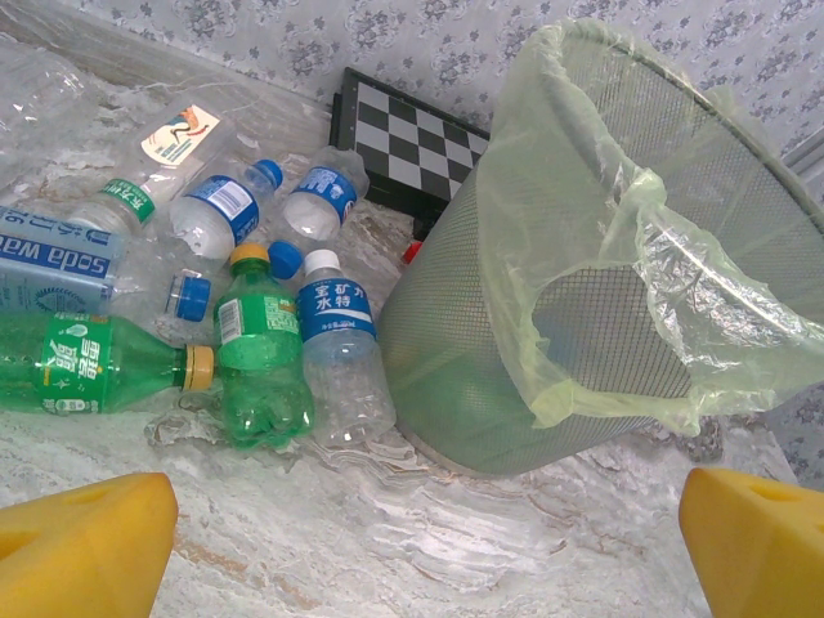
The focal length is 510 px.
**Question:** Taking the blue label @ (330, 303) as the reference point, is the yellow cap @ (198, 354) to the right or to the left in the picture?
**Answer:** left

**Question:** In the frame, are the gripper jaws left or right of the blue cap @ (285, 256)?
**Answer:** right

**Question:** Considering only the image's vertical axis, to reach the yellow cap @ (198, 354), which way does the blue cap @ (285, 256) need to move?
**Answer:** down

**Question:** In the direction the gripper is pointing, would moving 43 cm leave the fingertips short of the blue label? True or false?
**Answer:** False

